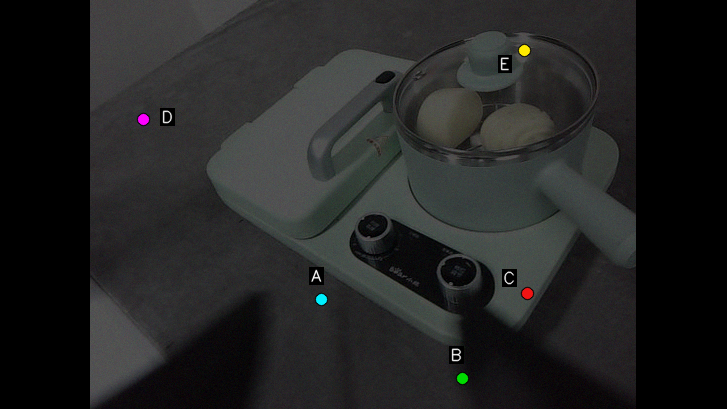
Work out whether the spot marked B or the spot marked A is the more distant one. the spot marked A
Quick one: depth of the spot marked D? about 73.3 centimeters
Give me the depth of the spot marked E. about 38.0 centimeters
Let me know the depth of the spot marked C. about 33.2 centimeters
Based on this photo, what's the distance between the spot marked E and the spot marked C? about 20.5 centimeters
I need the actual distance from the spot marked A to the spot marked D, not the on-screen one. about 50.4 centimeters
